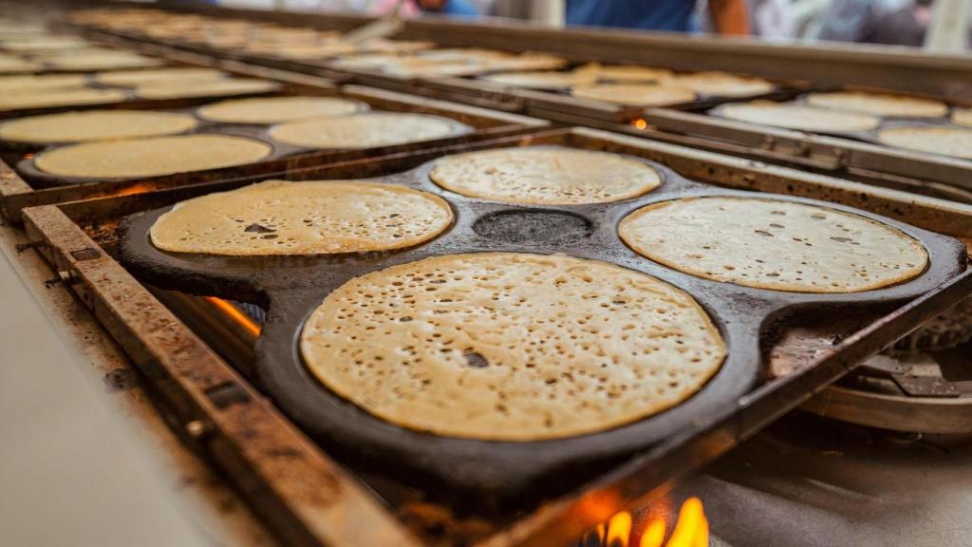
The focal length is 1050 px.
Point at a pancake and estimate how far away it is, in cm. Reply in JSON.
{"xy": [511, 347], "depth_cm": 42.0}
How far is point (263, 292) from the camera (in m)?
0.468
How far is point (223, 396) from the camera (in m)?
0.351
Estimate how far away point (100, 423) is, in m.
0.366
